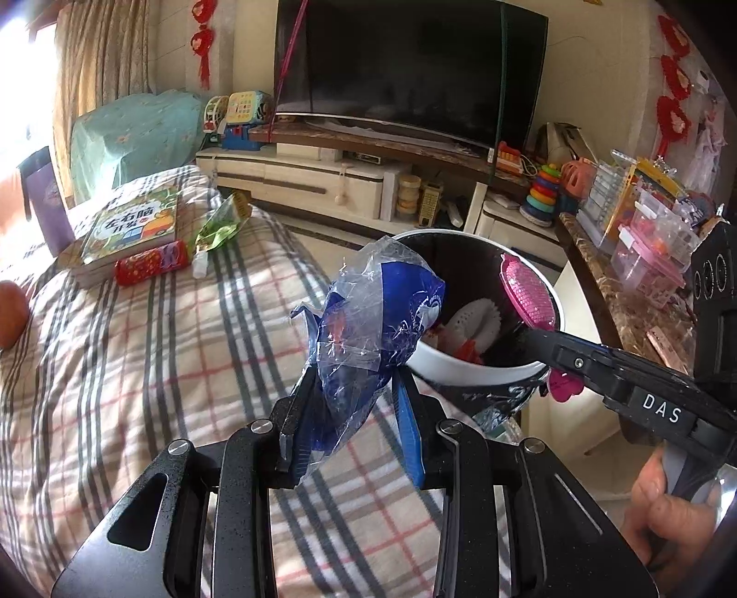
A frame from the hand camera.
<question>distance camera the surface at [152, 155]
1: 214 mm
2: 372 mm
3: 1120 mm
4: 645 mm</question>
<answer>3: 1120 mm</answer>
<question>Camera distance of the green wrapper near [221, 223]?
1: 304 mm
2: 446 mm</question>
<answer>1: 304 mm</answer>
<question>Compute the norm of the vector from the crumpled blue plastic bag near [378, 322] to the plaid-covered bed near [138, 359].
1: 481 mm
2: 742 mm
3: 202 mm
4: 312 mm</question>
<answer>3: 202 mm</answer>
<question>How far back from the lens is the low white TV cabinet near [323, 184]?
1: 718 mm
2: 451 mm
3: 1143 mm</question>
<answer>3: 1143 mm</answer>
